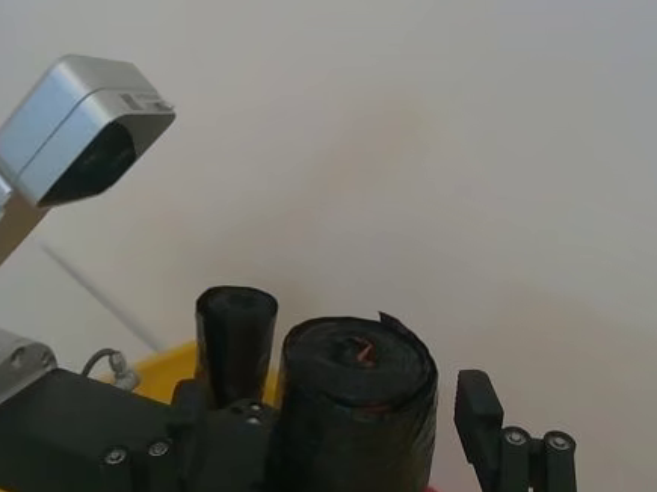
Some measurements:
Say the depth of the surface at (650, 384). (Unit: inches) 11.3 in.
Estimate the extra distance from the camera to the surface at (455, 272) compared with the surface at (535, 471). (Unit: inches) 7.9 in.
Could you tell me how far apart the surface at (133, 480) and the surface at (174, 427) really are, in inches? 0.7 in.
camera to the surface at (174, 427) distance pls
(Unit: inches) 5.9 in.
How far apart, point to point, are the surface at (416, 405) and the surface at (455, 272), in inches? 7.9 in.
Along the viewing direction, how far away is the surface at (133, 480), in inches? 5.4 in.
